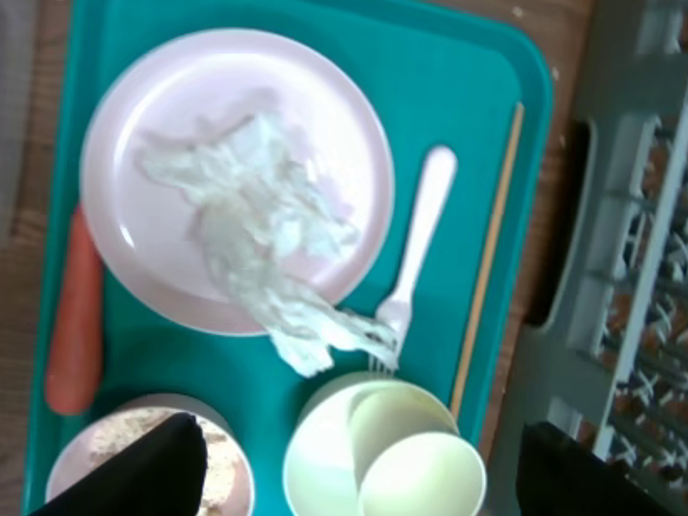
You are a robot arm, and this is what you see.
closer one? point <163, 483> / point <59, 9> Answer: point <163, 483>
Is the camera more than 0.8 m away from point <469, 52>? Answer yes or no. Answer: no
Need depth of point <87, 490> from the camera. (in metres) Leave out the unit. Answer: 0.067
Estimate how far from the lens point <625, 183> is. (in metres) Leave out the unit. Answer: 0.331
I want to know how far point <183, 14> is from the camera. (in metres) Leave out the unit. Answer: 0.329
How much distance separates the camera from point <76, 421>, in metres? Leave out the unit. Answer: 0.363
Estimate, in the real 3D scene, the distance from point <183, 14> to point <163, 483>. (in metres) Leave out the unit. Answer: 0.317
